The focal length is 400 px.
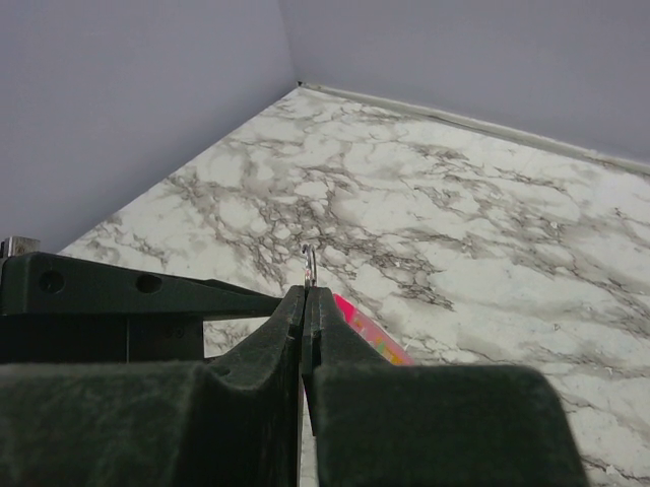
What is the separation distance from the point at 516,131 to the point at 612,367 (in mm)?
406

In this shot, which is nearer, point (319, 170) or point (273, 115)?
point (319, 170)

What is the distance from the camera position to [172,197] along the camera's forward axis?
674mm

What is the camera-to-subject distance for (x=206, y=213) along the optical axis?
631 mm

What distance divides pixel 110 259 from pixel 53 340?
504 millimetres

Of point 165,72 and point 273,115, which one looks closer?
point 165,72

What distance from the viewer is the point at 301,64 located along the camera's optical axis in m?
0.884

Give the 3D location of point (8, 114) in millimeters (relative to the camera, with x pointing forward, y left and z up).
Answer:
(550, 443, 183)

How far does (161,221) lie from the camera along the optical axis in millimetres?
636

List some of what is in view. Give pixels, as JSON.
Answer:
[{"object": "keyring", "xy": [308, 265]}, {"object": "pink-red key", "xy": [372, 331]}]

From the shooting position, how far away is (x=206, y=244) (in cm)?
58.3

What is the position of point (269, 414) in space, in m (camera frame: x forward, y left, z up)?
(0.048, 0.007, -0.021)

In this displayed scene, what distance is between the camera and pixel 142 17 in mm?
630

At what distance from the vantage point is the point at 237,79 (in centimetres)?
80.6

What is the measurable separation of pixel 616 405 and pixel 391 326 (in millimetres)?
215

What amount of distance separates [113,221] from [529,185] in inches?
25.51

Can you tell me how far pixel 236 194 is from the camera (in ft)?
2.138

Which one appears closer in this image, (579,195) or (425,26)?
(579,195)
